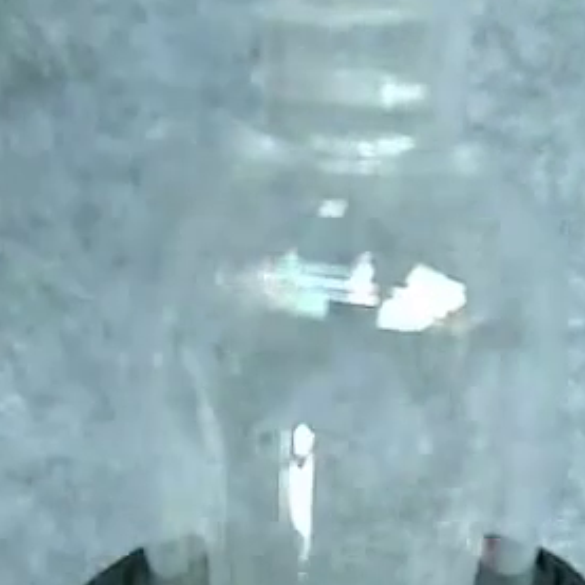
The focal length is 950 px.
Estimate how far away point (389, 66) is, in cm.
12.2
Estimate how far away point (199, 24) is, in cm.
12.0
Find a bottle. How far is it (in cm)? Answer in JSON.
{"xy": [362, 279], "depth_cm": 12.7}
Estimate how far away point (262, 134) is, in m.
0.13
